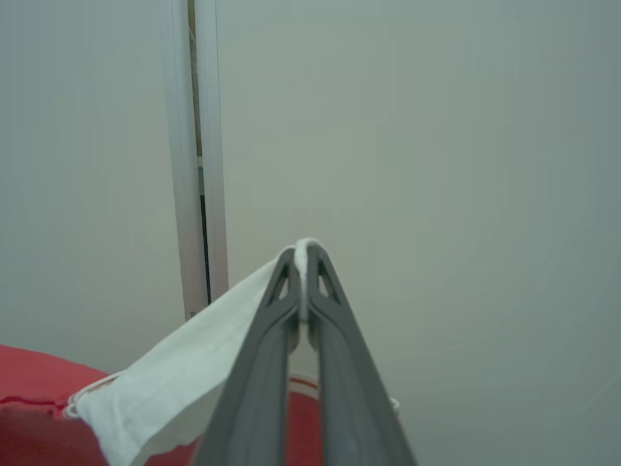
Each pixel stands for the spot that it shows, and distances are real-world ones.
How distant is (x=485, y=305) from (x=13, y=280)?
805mm

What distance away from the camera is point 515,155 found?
481 mm

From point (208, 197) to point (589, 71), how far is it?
589 millimetres

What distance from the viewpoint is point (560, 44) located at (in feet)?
1.489

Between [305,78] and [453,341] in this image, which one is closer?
[305,78]

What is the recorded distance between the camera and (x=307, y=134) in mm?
478

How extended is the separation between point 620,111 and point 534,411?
0.493 meters

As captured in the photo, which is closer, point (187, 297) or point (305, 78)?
point (305, 78)

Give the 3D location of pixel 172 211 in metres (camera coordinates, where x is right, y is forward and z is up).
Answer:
(-0.224, 0.505, 0.034)

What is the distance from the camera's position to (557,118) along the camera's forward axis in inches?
18.58

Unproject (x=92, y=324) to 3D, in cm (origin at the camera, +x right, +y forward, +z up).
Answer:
(-38.7, 53.9, -16.3)

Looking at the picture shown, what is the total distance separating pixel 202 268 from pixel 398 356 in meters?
0.354

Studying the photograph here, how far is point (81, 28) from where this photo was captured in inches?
17.76

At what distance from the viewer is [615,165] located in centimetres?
48.4

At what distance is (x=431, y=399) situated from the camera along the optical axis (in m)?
0.543

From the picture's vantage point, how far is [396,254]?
0.506 m

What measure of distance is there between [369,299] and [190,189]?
0.336 m

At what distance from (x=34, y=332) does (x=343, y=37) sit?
2.378 feet

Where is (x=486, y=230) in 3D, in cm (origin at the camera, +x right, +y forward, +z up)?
(26.8, 50.0, 0.4)

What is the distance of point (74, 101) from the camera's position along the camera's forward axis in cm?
47.1
